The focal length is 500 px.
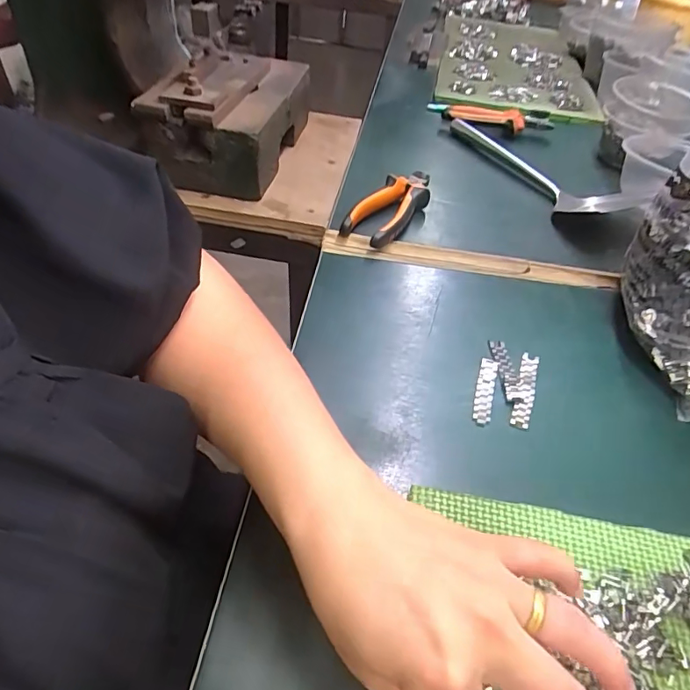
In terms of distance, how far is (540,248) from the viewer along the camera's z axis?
21.58 inches

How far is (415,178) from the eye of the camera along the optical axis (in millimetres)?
572

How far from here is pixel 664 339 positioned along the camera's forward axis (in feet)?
1.305

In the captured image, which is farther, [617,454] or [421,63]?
[421,63]

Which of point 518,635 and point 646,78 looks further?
point 646,78

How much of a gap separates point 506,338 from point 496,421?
0.285ft

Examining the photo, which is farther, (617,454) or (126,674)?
(617,454)

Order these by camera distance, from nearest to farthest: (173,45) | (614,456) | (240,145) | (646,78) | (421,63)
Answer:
(614,456) < (240,145) < (173,45) < (646,78) < (421,63)

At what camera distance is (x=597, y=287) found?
1.627 feet

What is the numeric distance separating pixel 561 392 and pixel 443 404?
3.82 inches

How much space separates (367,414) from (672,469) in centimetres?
22.9

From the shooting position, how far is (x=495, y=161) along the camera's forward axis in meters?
0.680

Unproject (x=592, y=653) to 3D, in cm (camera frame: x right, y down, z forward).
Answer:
(9.6, 12.0, 19.5)

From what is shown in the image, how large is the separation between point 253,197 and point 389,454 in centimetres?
36.2

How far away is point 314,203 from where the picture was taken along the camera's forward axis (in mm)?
570

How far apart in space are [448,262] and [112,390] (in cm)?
36.1

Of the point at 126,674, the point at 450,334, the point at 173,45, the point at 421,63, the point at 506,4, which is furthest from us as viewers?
the point at 506,4

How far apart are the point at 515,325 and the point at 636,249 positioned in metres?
0.119

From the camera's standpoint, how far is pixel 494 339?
42.4 centimetres

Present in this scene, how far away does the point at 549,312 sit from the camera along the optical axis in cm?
44.5

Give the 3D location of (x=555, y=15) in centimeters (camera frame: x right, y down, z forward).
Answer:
(55.6, -87.1, 132.7)

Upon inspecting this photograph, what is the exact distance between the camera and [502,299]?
1.505 ft

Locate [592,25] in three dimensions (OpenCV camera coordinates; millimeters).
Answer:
(503, -649, 1018)
